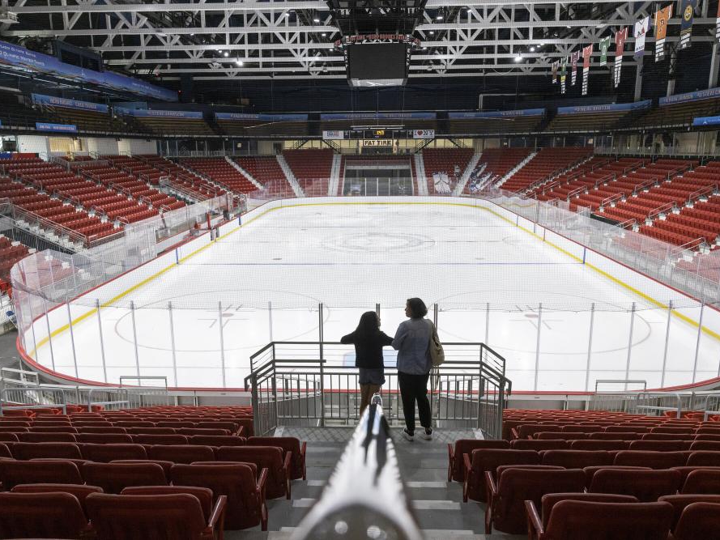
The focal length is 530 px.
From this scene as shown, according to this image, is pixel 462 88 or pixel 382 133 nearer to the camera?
pixel 382 133

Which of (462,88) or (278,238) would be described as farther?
(462,88)

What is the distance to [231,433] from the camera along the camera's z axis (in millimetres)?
4592

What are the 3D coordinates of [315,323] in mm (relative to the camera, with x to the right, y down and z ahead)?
(-1017, 1222, 12084)

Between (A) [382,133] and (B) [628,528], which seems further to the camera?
(A) [382,133]

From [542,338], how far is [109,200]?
2064 centimetres

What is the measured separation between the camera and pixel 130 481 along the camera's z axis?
9.39 feet

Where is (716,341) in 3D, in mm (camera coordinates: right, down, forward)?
(6515, 1302, 9620)

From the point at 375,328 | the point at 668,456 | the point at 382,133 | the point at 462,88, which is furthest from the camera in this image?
the point at 462,88

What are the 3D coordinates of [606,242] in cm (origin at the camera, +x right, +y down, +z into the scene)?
(771, -86, 1649)

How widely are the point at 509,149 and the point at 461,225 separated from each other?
2039 centimetres

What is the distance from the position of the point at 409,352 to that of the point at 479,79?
42.5 m

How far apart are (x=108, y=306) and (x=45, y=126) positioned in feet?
66.5

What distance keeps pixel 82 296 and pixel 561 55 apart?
28.3 metres

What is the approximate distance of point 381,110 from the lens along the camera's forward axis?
4433cm

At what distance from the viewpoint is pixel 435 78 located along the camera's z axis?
43809 millimetres

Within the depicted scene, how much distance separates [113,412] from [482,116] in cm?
4054

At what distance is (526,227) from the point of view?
2430 cm

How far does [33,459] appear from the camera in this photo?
128 inches

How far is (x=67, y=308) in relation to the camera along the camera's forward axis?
934 cm

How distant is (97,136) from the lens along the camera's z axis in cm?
2913

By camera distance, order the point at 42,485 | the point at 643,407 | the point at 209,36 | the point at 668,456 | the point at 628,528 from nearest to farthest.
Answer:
the point at 628,528
the point at 42,485
the point at 668,456
the point at 643,407
the point at 209,36

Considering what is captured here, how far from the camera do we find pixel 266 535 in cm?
292
